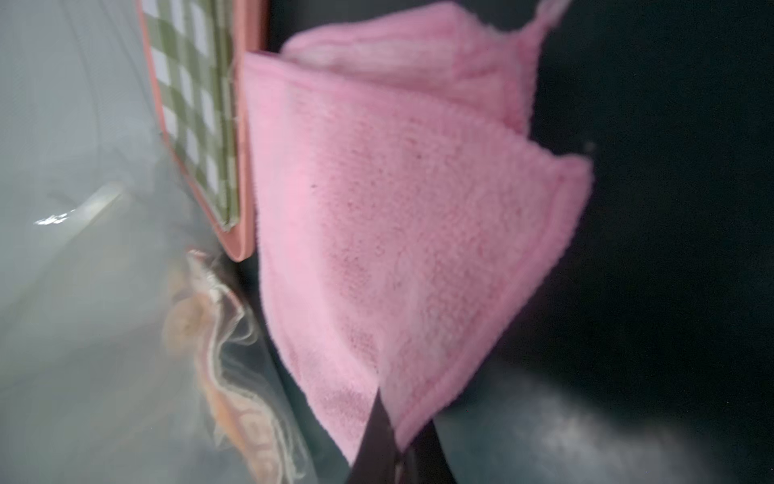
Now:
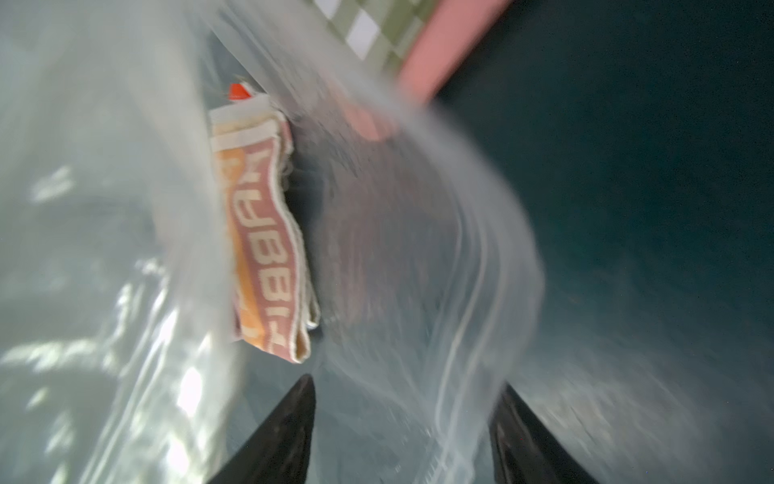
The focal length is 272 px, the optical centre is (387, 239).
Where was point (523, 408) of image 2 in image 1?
on the gripper
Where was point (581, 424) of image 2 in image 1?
out of view
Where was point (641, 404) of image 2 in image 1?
out of view
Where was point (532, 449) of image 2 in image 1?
on the gripper
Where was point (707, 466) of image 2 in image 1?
out of view
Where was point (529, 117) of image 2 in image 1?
hidden
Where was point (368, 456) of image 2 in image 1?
out of view
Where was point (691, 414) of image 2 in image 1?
out of view
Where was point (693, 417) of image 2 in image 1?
out of view
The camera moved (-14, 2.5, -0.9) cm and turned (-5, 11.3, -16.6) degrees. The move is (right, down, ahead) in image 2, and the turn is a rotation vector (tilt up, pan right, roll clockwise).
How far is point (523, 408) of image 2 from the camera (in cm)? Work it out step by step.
Same point in image 1: it moves with the camera, so can't triangulate
Depth: about 7.7 cm
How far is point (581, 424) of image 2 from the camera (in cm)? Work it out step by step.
Same point in image 1: out of view, so can't triangulate
Depth: about 14.6 cm
